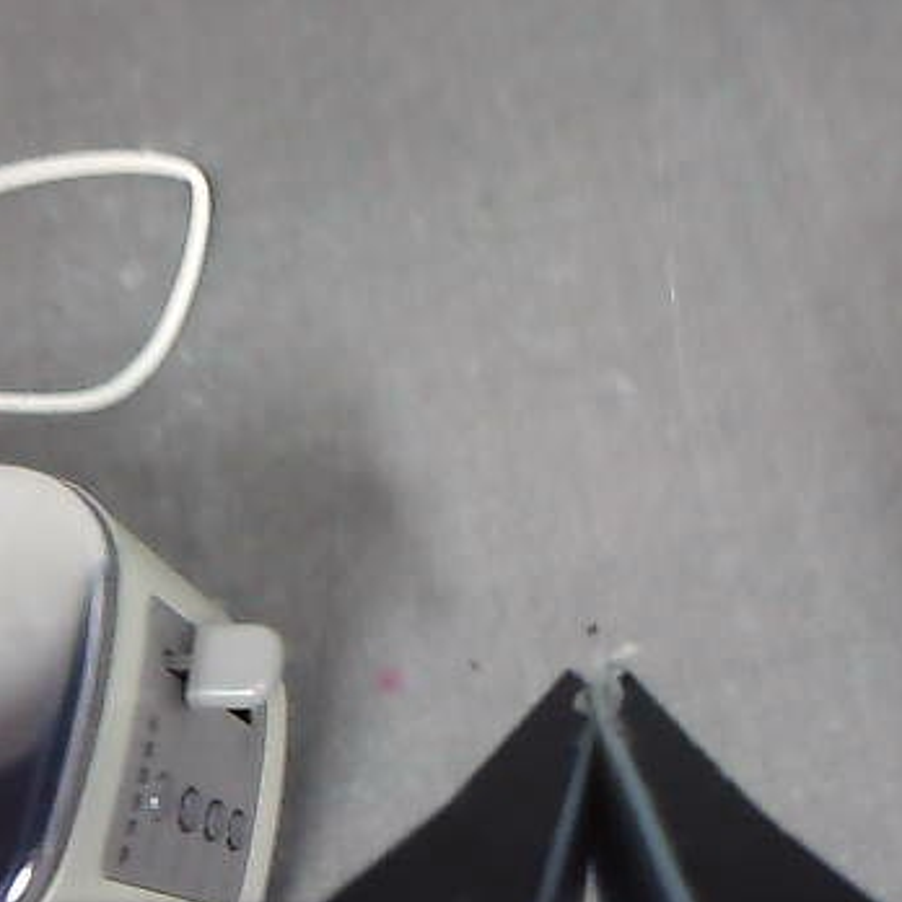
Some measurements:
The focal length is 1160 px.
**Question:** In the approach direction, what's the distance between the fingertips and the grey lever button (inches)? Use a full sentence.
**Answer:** The along-axis distance from the fingertips to the grey lever button works out to 8 inches.

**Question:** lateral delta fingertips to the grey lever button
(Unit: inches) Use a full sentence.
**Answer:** The left/right gap between the gripper fingers and the grey lever button measures 5 inches left.

